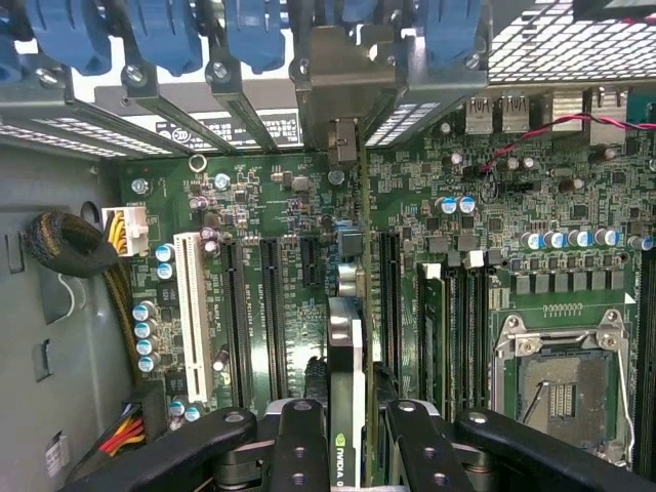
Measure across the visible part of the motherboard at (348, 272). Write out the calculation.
True size ~ 26.5 cm
Edges: (149, 255), (639, 299)
Size in pixels = sqrt((639 - 149)**2 + (299 - 255)**2) = 492 px
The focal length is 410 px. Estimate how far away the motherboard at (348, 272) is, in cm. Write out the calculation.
Distance = focal length * true size / size in pixels = 410 * 26.5 / 492 = 22.1 cm
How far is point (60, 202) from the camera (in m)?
0.168
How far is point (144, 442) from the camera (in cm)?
19.5
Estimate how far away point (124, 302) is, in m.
0.206
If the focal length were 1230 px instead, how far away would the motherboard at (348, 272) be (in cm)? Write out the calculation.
Distance = focal length * true size / size in pixels = 1230 * 26.5 / 492 = 66.2 cm
